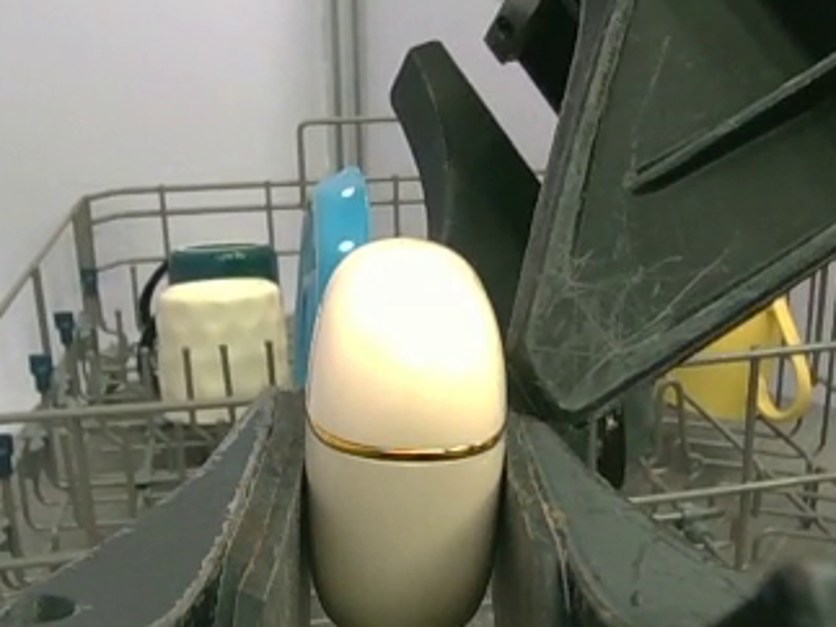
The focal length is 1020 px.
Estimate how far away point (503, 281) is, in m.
0.224
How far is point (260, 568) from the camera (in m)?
0.087
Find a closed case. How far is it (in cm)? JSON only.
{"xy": [405, 433], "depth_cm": 10.5}
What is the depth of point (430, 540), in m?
0.108
